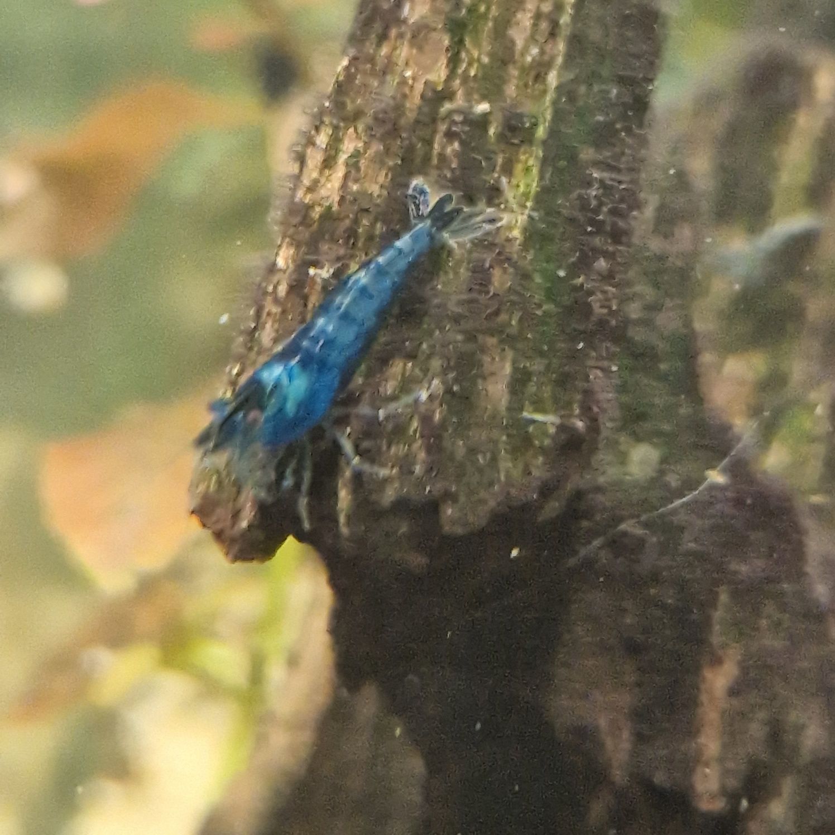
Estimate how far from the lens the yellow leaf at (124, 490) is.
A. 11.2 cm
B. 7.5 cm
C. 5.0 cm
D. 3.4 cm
B

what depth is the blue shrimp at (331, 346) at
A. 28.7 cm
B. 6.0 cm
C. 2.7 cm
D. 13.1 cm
B

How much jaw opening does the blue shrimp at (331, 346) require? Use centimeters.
0.4 cm

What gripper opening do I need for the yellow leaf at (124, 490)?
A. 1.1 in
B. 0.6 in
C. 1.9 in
B

